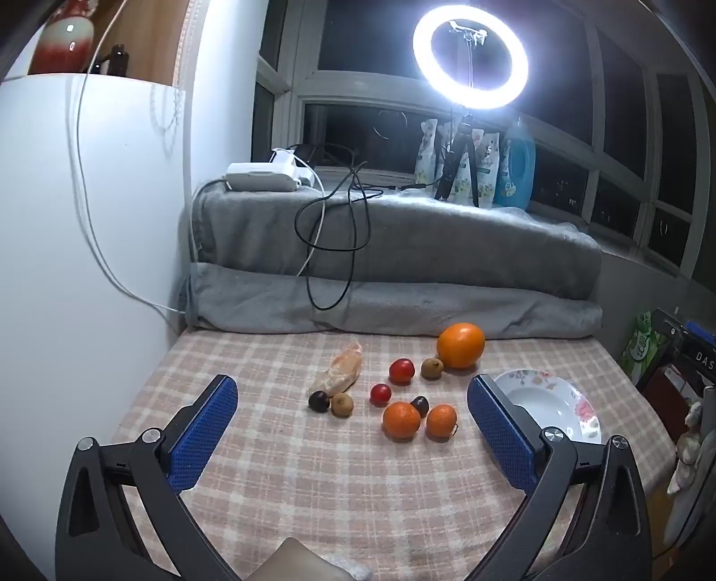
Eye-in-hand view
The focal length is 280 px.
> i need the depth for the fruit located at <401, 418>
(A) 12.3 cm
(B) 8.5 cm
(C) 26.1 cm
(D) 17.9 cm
C
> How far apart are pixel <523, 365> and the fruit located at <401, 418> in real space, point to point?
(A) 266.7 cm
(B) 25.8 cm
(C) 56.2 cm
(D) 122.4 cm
B
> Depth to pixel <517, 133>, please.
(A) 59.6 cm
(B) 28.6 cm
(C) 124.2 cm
A
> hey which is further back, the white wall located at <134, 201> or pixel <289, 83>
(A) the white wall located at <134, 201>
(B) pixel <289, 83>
B
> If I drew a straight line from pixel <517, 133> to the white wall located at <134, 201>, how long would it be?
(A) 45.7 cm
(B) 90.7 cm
B
